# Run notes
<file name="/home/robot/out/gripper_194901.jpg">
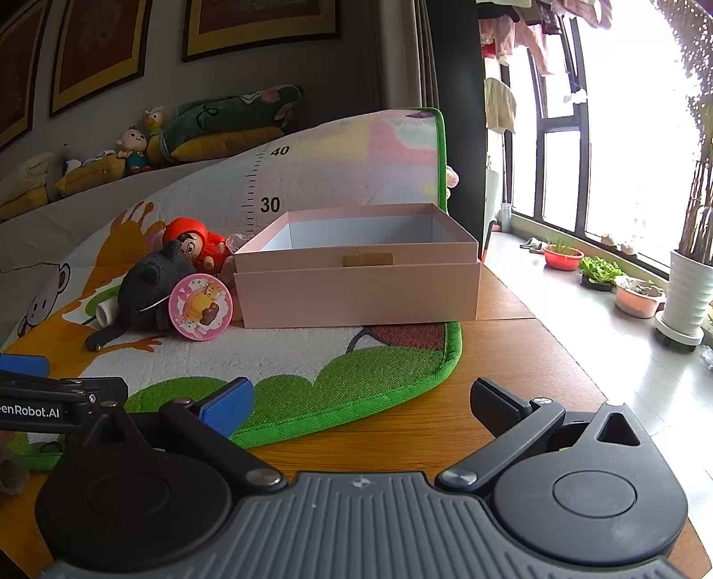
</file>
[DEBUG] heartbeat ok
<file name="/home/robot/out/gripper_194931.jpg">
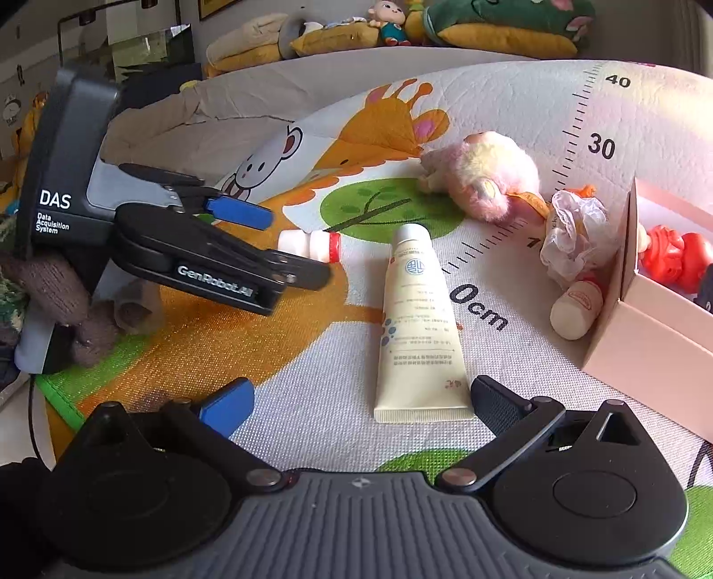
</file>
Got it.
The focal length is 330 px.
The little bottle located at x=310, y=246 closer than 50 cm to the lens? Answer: Yep
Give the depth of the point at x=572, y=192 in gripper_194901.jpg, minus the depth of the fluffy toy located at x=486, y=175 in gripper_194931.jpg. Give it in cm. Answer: 208.8 cm
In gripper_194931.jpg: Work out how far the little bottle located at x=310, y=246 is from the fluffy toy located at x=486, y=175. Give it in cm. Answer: 14.7 cm
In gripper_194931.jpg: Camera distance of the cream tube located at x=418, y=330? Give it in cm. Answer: 16.4 cm
